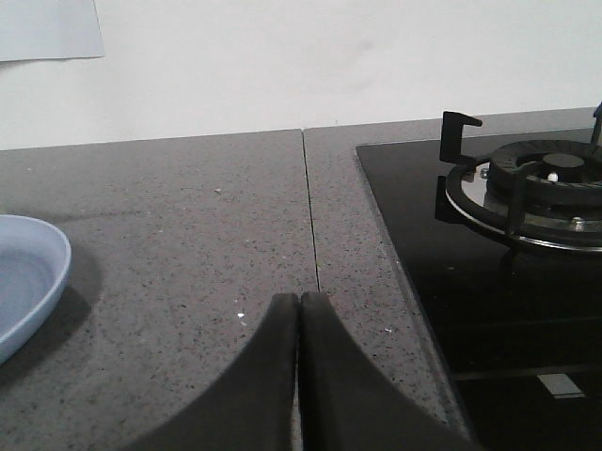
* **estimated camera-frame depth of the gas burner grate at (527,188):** 35.3 centimeters
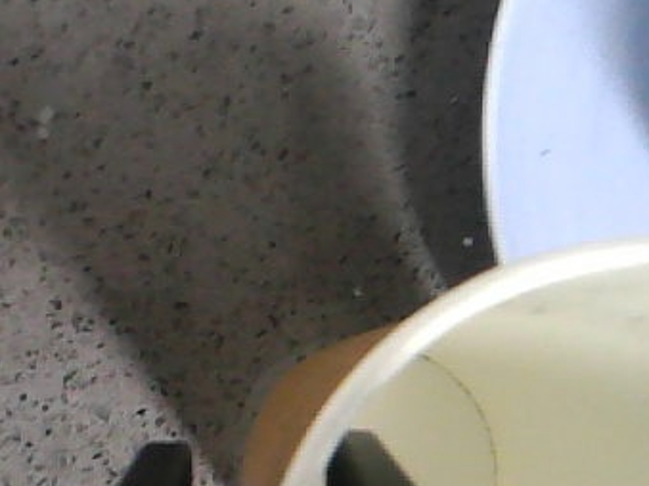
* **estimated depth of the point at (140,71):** 22.3 centimeters
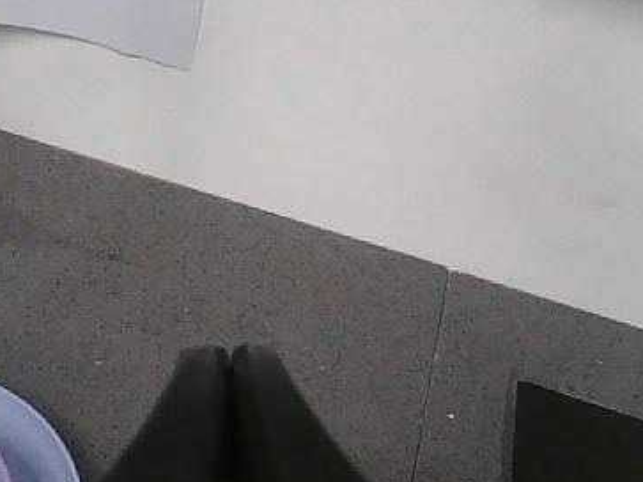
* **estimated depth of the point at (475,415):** 63.0 centimeters
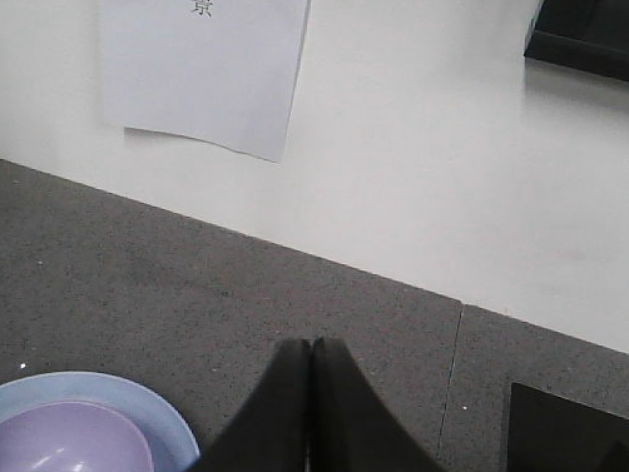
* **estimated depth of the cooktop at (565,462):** 56.5 centimeters
